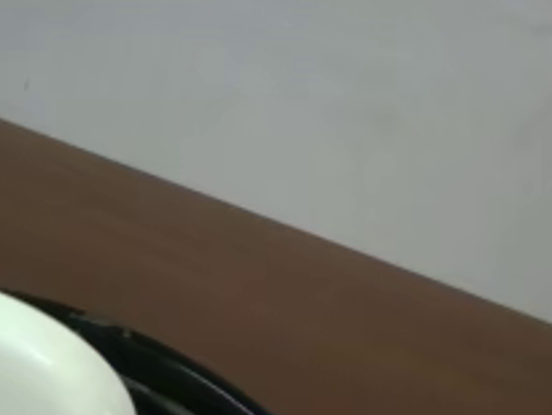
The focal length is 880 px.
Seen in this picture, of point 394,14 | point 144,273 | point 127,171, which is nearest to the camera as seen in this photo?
point 144,273

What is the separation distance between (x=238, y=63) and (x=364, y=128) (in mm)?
99

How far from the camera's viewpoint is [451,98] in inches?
23.35

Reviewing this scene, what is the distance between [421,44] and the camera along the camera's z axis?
588mm

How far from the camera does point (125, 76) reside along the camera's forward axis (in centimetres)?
64.3

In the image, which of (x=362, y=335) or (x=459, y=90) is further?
(x=459, y=90)

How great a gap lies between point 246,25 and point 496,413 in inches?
11.98

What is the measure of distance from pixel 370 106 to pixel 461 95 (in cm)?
6.0

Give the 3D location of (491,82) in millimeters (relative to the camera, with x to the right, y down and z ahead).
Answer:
(138, -80, 584)

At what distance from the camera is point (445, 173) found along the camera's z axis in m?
0.609

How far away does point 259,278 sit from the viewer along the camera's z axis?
22.08 inches

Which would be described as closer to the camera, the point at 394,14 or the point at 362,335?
the point at 362,335

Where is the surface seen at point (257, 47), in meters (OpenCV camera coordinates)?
(-0.014, -0.109, 0.614)

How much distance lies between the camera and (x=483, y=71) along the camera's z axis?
1.914 feet

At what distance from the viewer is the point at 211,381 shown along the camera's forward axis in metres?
0.405

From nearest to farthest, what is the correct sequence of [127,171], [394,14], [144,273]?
[144,273]
[394,14]
[127,171]

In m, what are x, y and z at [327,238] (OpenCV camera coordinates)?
(0.036, 0.023, 0.644)

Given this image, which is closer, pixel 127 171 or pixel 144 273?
pixel 144 273

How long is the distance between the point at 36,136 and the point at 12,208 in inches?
5.25

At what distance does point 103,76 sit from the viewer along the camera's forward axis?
2.122 ft

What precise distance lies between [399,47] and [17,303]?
0.313 metres

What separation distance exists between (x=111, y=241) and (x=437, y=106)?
233 mm

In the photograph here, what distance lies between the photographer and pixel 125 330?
42.2 centimetres
